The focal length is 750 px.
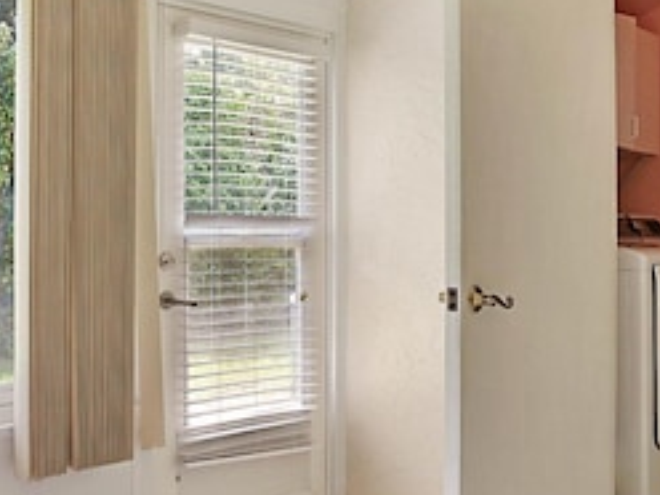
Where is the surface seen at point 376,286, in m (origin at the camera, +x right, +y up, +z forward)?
(0.17, -0.16, 3.21)

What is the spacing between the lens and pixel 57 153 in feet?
7.20

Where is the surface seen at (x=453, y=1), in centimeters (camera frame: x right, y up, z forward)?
(29, 60, 192)

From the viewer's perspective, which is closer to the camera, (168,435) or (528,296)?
(528,296)

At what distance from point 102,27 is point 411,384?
1808mm

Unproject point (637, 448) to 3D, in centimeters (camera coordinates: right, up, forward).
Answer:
(103, -69, 289)

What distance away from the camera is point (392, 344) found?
317 cm

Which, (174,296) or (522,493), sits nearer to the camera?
(522,493)

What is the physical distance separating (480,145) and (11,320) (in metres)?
1.51

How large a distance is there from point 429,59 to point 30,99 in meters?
1.57

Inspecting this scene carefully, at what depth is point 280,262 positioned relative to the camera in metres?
3.06

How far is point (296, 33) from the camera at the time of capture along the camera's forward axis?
3123 millimetres

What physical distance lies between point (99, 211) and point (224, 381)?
34.5 inches

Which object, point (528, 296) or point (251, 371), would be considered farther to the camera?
point (251, 371)

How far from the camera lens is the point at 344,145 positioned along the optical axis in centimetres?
328

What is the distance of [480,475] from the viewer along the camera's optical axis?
78.6 inches

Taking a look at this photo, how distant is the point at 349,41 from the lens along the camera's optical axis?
329cm

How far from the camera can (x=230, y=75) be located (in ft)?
9.32

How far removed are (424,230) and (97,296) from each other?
1325 mm

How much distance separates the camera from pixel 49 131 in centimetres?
217

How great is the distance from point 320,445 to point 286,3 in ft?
6.06
